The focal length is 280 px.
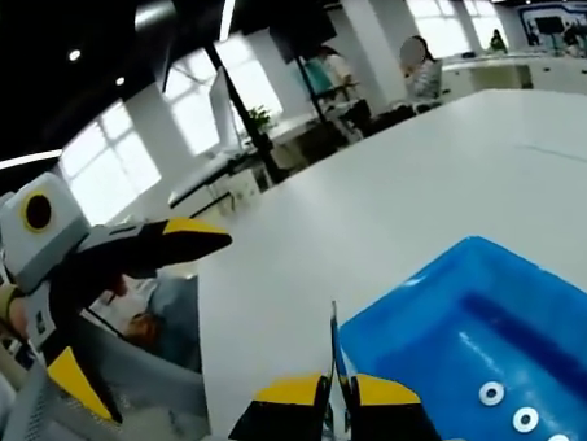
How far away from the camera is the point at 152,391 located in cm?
19.1

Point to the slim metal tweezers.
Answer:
(332,358)

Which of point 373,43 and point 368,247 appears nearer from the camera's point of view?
point 368,247

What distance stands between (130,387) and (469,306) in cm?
29.4

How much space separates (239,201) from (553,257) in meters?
0.57

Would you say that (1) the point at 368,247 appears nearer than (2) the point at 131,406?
No

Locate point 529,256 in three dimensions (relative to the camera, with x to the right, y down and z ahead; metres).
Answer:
(0.206, 0.028, 0.174)

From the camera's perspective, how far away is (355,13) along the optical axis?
2977 millimetres

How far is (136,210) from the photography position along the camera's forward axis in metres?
3.69

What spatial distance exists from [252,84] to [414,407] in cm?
417.4

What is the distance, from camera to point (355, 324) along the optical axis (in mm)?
155

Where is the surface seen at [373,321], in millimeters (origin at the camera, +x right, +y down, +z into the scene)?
(49, 62, 156)

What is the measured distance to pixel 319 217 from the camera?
0.43 metres

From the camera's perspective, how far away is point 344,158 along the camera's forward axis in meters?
0.66

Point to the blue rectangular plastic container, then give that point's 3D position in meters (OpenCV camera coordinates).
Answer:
(507, 345), at (0.139, 0.082, 0.126)

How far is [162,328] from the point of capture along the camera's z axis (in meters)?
0.68

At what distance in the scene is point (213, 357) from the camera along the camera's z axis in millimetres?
259

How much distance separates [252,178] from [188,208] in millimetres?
3618

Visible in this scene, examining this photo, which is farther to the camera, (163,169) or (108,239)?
(163,169)
